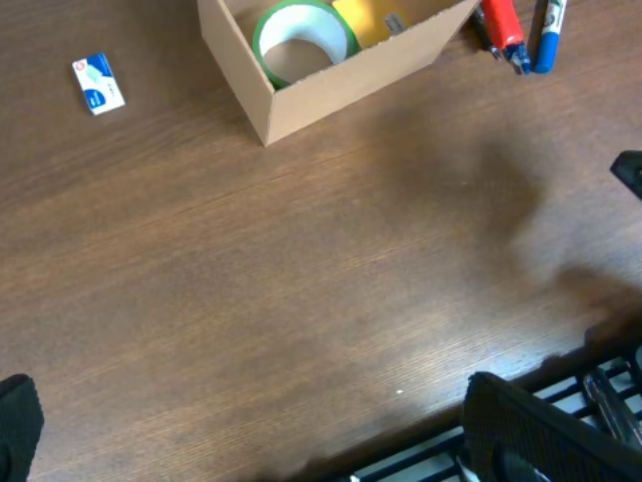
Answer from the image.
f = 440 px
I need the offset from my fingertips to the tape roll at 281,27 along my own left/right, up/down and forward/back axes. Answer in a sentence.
It needs 22 millimeters to the right, 74 millimeters up and 382 millimeters forward.
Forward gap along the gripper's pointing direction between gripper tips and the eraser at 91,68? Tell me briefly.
Close to 364 millimeters.
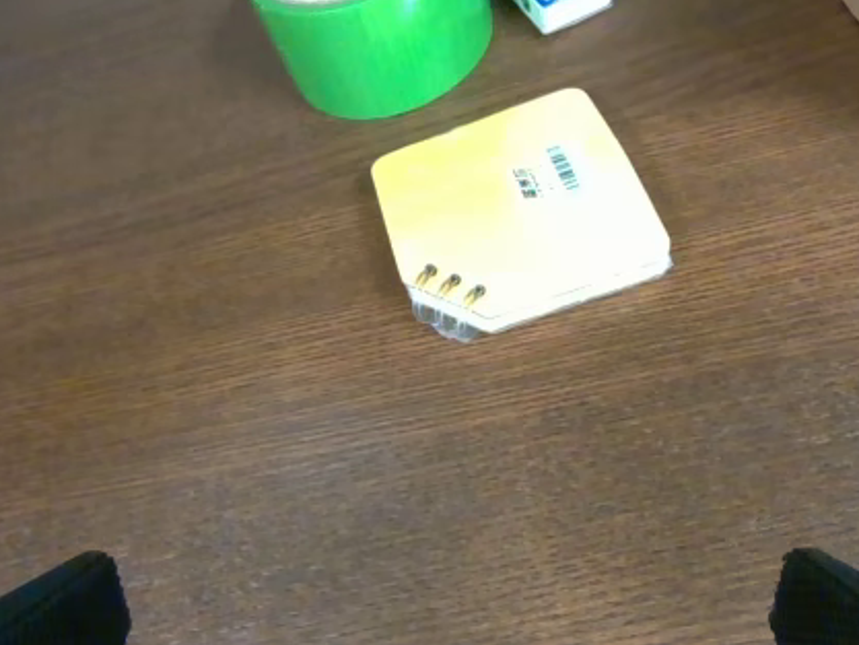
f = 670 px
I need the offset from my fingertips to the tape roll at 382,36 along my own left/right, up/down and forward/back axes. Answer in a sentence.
It needs 26 millimeters to the left, 67 millimeters up and 185 millimeters forward.
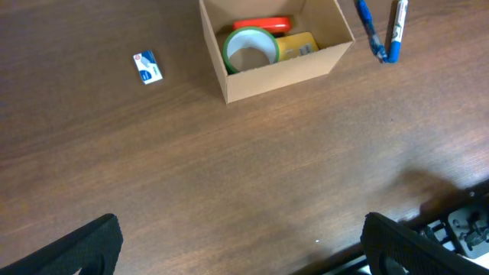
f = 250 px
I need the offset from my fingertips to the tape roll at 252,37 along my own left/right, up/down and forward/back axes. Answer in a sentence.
It needs 12 millimeters to the right, 41 millimeters up and 373 millimeters forward.
